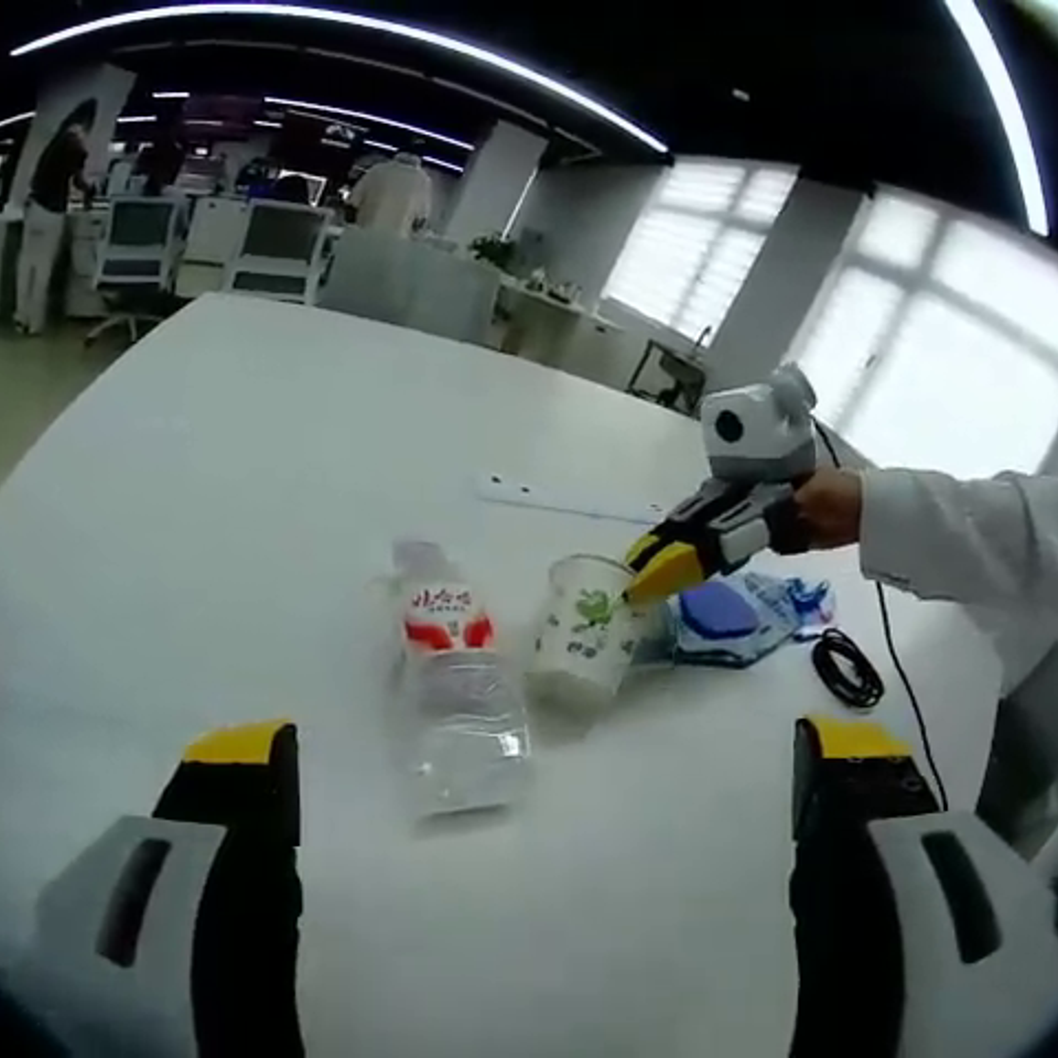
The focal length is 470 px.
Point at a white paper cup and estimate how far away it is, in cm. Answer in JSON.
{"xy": [589, 629], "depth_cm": 27.2}
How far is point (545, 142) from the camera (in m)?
4.444
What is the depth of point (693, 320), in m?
3.378
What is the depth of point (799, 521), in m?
0.306
